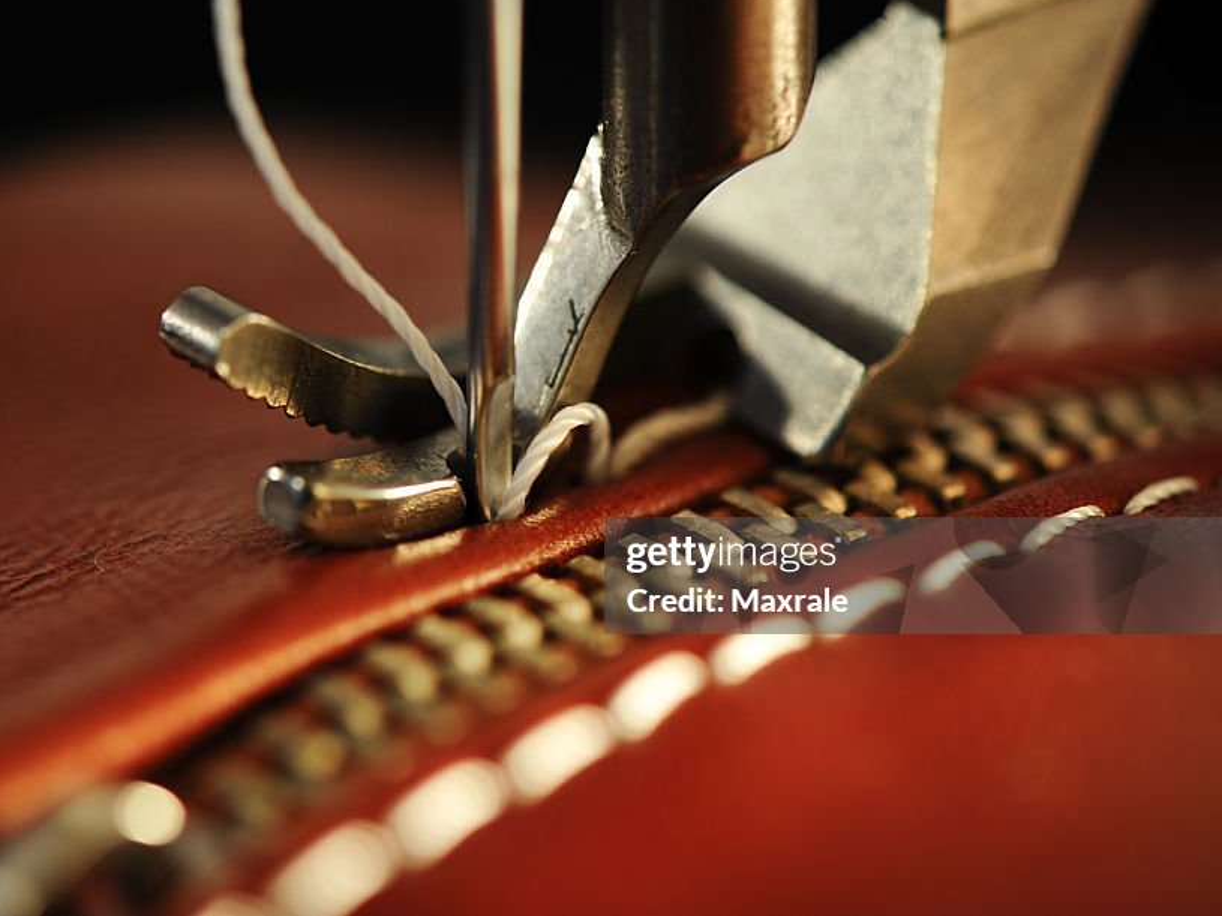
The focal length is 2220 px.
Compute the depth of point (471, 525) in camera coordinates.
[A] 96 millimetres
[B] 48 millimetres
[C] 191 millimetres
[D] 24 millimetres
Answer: [A] 96 millimetres
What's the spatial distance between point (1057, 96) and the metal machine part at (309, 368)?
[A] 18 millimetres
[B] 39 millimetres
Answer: [B] 39 millimetres
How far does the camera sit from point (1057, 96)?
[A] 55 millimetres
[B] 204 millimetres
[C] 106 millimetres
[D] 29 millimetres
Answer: [C] 106 millimetres
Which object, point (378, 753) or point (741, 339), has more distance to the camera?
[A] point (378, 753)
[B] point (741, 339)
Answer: [B] point (741, 339)
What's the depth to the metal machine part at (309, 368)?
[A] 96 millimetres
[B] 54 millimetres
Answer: [A] 96 millimetres
